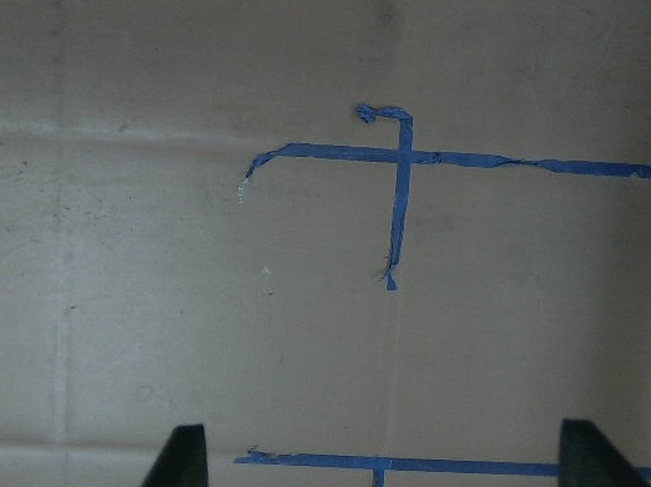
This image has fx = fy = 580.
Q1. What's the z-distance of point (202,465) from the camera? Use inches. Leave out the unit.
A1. 6

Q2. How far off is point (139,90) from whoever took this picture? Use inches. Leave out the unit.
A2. 17

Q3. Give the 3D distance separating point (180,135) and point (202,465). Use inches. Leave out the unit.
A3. 13

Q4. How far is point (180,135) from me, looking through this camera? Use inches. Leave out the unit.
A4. 17

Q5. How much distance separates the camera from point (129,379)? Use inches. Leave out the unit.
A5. 18

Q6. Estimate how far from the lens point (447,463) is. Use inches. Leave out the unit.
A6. 18

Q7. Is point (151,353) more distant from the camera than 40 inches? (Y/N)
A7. N

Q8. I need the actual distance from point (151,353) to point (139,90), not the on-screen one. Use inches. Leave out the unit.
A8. 8

